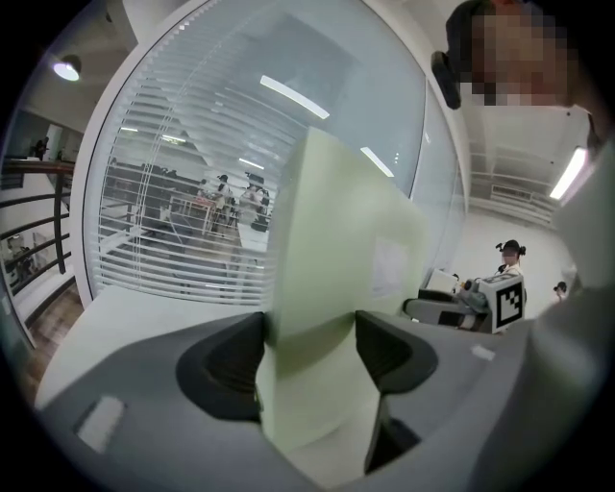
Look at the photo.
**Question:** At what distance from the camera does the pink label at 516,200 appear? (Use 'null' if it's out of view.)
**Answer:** null

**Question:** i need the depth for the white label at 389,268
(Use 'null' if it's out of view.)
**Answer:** 4 inches.

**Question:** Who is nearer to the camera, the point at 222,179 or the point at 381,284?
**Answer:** The point at 381,284.

